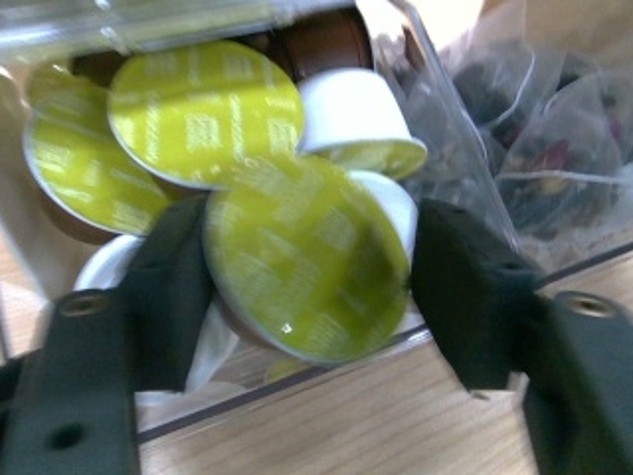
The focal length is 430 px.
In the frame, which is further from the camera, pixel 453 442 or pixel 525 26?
pixel 525 26

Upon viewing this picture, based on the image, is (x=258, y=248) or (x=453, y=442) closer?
(x=258, y=248)

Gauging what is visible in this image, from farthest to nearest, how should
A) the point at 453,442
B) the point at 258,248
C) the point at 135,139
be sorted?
the point at 453,442 → the point at 135,139 → the point at 258,248

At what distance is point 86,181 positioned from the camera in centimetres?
11.6

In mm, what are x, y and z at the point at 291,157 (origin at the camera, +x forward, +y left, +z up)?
(97, 6, 18)

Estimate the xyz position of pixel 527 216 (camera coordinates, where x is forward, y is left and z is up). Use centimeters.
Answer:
(14.9, -7.0, 0.7)

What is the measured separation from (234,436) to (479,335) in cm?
11.8

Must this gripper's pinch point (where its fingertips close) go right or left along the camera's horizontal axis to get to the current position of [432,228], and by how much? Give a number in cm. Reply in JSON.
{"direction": "right", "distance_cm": 2.8}

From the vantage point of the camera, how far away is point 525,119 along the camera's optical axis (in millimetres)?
172

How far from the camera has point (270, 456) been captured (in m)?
0.158

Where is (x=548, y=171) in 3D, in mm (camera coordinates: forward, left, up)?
(145, -75, 22)

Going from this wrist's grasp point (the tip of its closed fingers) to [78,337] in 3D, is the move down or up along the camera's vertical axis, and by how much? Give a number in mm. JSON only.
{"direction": "down", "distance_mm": 19}

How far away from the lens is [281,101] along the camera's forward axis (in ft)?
0.404

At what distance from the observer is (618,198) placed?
0.150 metres

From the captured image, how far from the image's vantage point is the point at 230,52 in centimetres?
12.3

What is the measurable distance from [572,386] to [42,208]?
5.40 inches

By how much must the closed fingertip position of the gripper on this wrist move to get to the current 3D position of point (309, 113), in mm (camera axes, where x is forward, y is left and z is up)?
(21, -1, 32)

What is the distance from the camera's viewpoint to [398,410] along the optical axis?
0.171 m

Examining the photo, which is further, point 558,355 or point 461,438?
point 461,438

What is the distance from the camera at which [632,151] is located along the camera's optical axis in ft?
0.578

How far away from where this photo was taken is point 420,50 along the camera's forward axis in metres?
0.160

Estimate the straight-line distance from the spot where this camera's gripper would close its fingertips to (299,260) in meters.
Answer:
0.023

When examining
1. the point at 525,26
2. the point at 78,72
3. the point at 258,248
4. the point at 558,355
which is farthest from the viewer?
the point at 525,26

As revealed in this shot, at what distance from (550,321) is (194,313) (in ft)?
0.204

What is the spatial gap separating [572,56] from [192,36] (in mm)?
168

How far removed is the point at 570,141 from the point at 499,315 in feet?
0.330

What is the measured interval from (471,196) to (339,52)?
0.069 m
